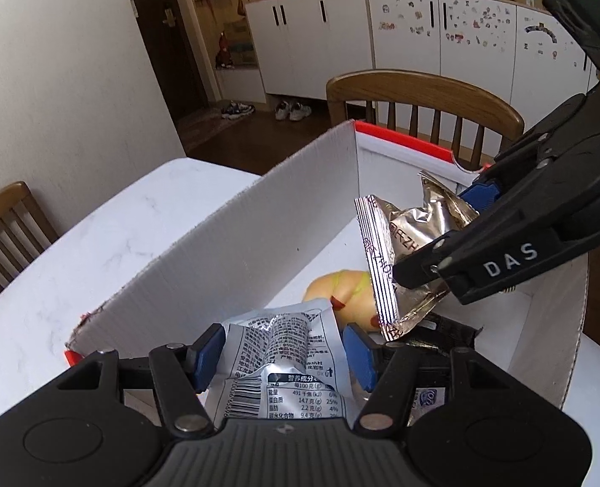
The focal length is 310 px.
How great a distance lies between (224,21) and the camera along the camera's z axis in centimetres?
219.8

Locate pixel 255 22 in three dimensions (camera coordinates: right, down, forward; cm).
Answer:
(-30.3, -163.6, 189.0)

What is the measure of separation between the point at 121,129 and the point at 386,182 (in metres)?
1.055

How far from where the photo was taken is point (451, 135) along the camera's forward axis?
5.163ft

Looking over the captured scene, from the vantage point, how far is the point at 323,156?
25.0 centimetres

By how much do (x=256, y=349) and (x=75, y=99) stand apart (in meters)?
1.097

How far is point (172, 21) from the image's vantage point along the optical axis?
7.045 ft

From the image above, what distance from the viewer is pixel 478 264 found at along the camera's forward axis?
9.6 cm

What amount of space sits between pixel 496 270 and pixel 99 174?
3.932 ft

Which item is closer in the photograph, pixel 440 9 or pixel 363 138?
pixel 363 138

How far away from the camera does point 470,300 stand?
106 millimetres

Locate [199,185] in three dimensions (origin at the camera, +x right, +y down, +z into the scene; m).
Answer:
(-0.142, -0.084, 0.429)

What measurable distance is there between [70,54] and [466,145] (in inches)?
75.25

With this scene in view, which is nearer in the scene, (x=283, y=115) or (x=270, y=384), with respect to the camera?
(x=270, y=384)

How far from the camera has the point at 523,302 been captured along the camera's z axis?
22.5cm

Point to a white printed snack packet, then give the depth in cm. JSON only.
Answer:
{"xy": [283, 366], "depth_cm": 12.8}

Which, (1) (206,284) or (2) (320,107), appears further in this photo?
(2) (320,107)

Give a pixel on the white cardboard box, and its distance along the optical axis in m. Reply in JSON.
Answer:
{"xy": [245, 243], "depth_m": 0.222}

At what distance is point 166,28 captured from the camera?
7.041ft
